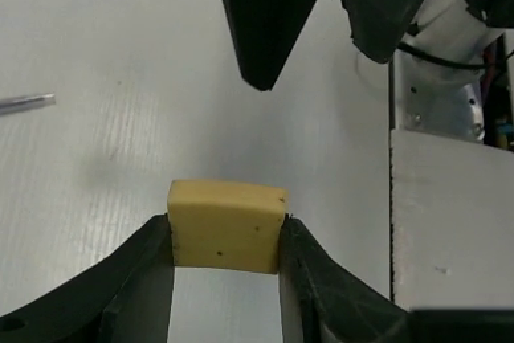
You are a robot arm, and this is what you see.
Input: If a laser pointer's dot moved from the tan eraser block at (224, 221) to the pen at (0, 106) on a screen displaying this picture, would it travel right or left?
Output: Left
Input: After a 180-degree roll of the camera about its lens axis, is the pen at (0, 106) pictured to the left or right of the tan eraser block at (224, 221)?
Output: Right
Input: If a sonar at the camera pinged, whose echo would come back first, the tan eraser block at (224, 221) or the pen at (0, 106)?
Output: The tan eraser block
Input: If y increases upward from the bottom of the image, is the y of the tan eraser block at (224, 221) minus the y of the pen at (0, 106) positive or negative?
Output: Negative
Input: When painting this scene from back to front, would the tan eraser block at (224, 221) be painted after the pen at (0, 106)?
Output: Yes
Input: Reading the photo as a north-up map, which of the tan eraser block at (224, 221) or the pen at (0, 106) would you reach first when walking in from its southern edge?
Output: The tan eraser block
